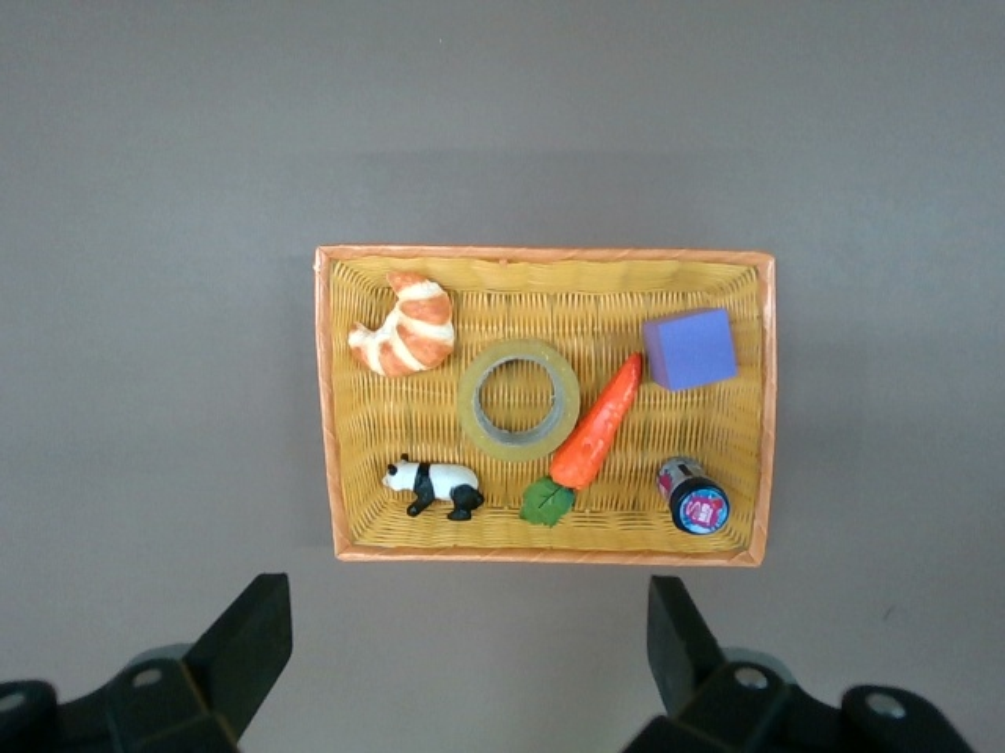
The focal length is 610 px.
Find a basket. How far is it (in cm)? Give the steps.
Position in the image: (581, 298)
Endpoints: (320, 401), (774, 408)
Size in pixels = sqrt((774 - 320)^2 + (408 - 401)^2) = 454 px
True size: about 39.9 cm
Distance = focal length * true size / size in pixels = 610 * 39.9 / 454 = 53.6 cm
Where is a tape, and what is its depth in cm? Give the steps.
Position in the image: (507, 446)
Endpoints: (457, 400), (578, 400)
Size in pixels = 578 - 457 = 121 px
True size: about 10.9 cm
Distance = focal length * true size / size in pixels = 610 * 10.9 / 121 = 55.0 cm
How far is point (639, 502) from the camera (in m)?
0.61
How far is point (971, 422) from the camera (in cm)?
60.4
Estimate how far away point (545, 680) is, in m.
0.65
